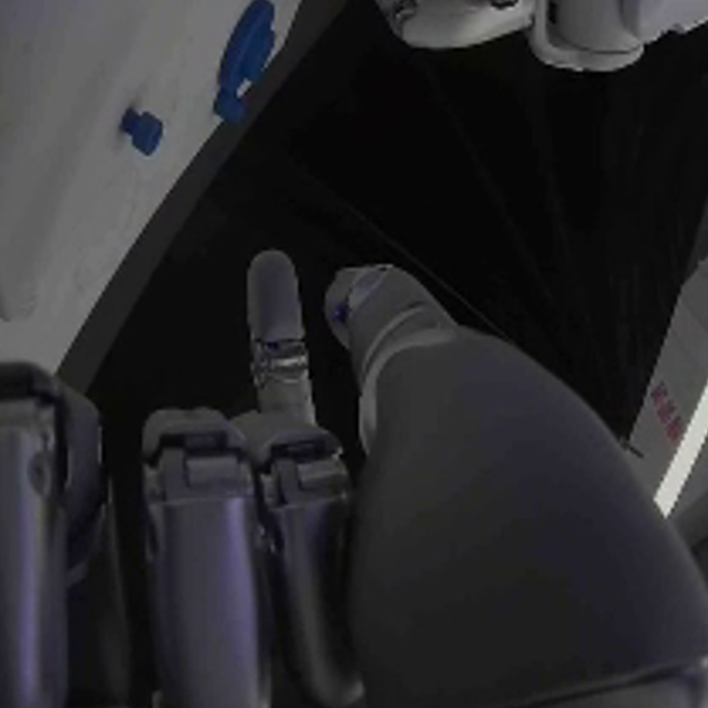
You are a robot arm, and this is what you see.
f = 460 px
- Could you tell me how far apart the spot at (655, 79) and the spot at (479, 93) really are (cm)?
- 46.7 cm
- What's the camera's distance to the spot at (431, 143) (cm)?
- 77.4 cm
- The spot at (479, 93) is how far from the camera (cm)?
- 76.7 cm
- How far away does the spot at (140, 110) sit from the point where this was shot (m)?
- 0.177 m
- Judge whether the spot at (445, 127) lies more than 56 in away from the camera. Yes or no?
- No
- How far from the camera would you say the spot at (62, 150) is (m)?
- 0.124 m
